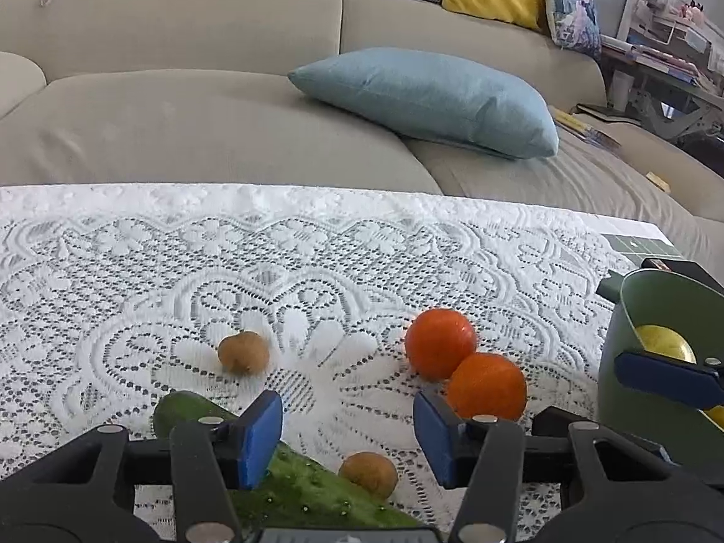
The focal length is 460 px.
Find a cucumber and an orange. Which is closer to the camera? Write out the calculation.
Cucumber: at (298, 493), depth ≈ 16.4 cm
Orange: at (439, 339), depth ≈ 26.3 cm
Depths: 16.4 < 26.3
Answer: cucumber
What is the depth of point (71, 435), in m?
0.198
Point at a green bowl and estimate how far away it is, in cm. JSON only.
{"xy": [674, 302], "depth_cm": 29.8}
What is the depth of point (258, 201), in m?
0.439
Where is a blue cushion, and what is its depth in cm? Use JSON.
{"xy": [422, 94], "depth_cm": 67.8}
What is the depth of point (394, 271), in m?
0.381
